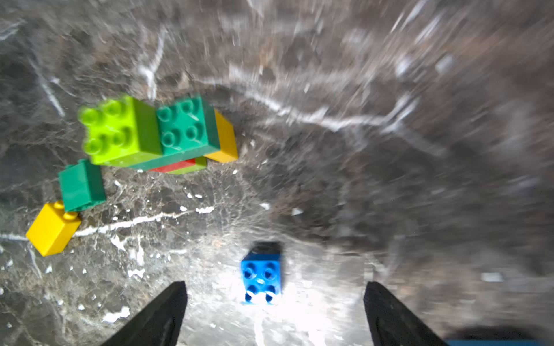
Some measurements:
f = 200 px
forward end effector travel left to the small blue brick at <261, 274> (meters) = 0.042
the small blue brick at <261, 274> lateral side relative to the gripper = left
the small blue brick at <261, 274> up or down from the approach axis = down
